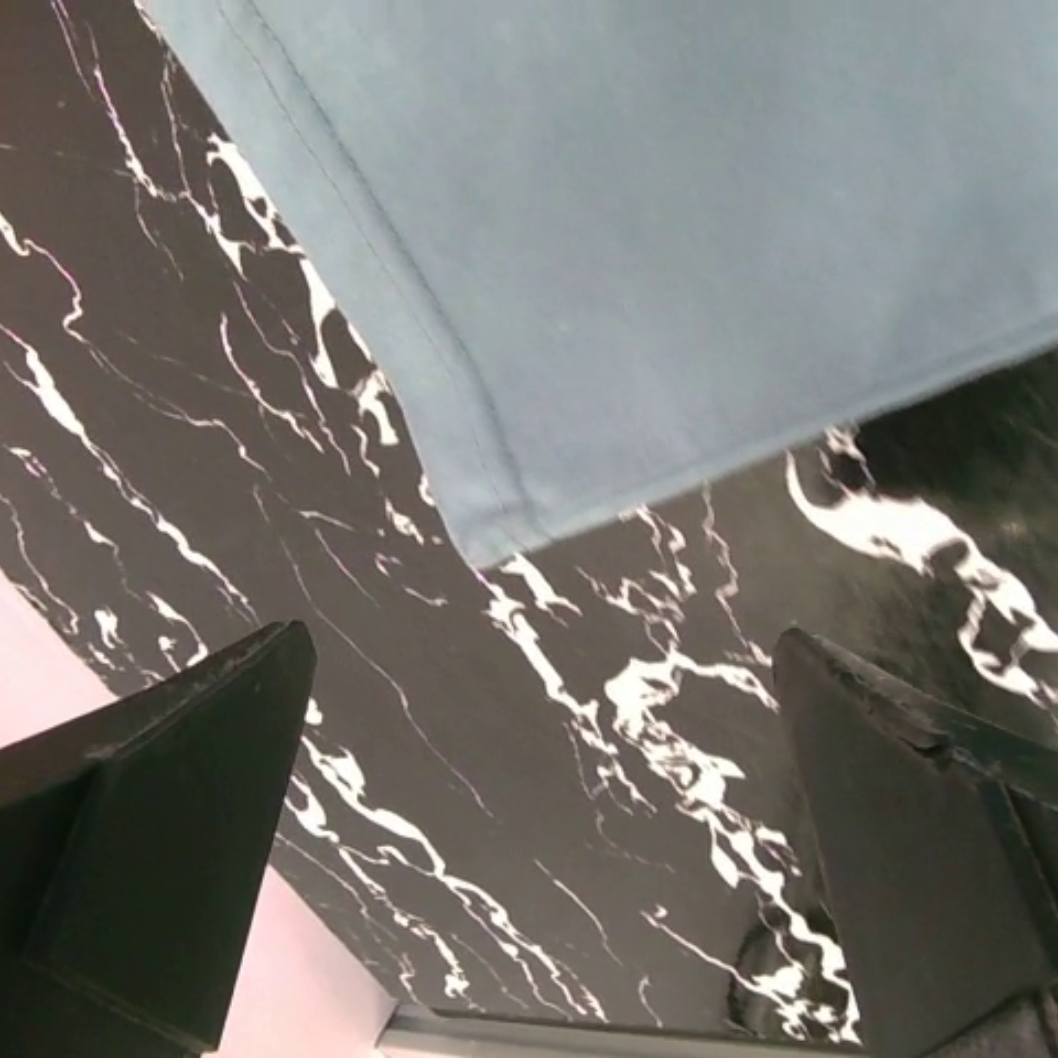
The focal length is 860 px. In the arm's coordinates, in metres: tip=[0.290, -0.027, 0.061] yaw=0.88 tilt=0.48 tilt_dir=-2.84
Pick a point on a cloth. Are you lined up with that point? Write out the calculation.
Cloth: at (635, 243)
Where the gripper would land: (643, 499)
Error right in the image ≈ -0.005 m
Error up in the image ≈ 0.055 m
Image right, in the arm's axes = (cos(yaw), sin(yaw)) = (cos(0.88), sin(0.88)) = (0.637, 0.771)
Image up, in the arm's axes = (-sin(yaw), cos(yaw)) = (-0.771, 0.637)
Move = error right × image right + error up × image up = -0.005 × (0.637, 0.771) + 0.055 × (-0.771, 0.637) = (-0.046, 0.031) m
Target = tip + move = (0.290, -0.027) + (-0.046, 0.031) = (0.244, 0.004) m
Length of the move = √((-0.046)² + 0.031²) = 0.055 m
Lined up (within 0.02 m)? 0.055 ≥ 0.02, so no
